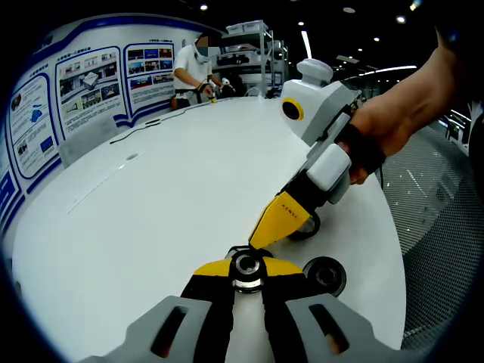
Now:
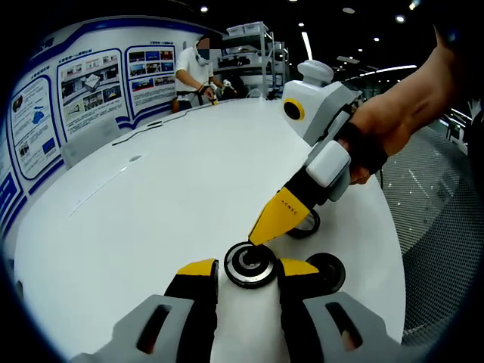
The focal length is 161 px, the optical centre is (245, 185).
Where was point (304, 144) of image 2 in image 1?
[302, 144]
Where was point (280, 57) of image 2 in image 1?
[280, 55]
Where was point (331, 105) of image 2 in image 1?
[331, 106]
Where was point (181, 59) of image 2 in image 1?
[179, 57]
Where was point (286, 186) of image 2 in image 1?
[286, 189]
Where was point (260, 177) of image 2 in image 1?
[258, 177]
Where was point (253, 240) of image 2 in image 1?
[254, 244]
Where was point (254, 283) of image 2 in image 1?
[251, 289]
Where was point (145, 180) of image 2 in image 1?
[142, 179]
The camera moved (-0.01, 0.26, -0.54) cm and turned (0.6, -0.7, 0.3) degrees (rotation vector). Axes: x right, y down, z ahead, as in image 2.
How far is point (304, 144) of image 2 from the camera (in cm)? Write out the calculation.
Same point in image 1: (302, 144)
Lens distortion: small
Corrected for the turn = (302, 144) rotated by (-0.6, 0.7, -0.3) degrees = (304, 145)
Disparity in y = 145 - 144 = 1 px, too small to triangulate
Depth ~ 38.4 cm
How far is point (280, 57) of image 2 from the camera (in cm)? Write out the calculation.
Same point in image 1: (280, 55)
Lens distortion: too large to triangulate
Depth ~ 268.5 cm
